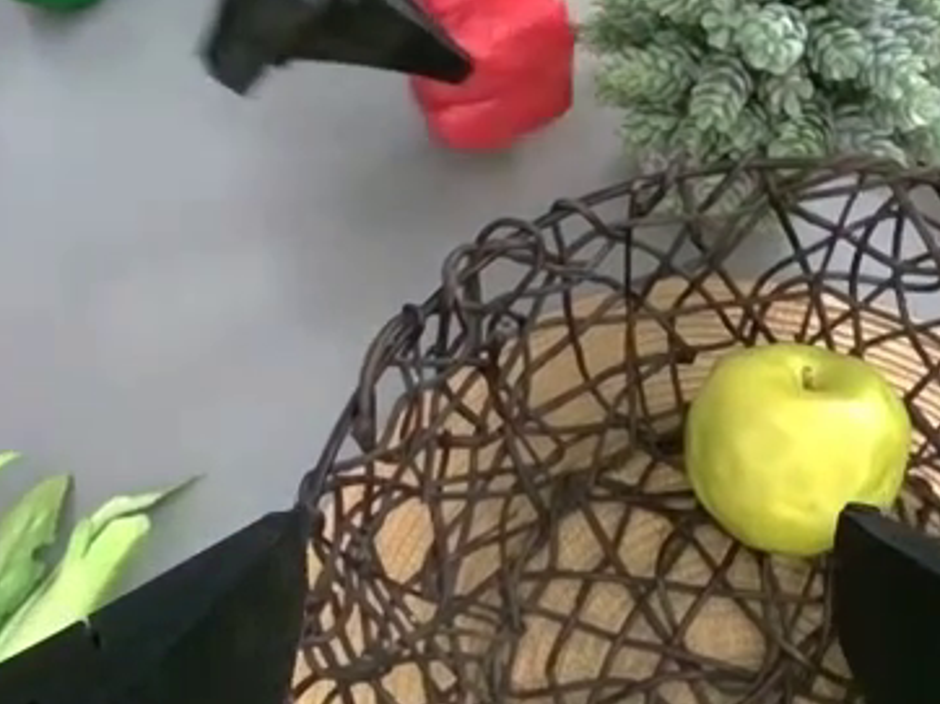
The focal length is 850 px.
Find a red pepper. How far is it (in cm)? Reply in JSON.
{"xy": [497, 6], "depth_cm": 36.5}
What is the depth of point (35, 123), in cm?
43.4
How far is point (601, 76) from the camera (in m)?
0.332
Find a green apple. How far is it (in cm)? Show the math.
Location: (798, 422)
Opposite edges: (686, 449), (907, 449)
Size in pixels = 907 - 686 = 221 px
Real size ≈ 7.1 cm
Depth = focal length · real size / size in pixels = 850 · 7.1 / 221 = 27.3 cm
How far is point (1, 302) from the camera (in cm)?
39.1
